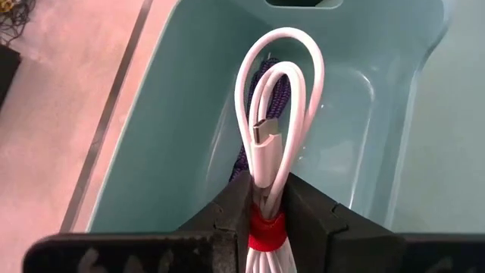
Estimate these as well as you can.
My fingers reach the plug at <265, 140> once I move 0.002 m to the left, 0.024 m up and 0.011 m back.
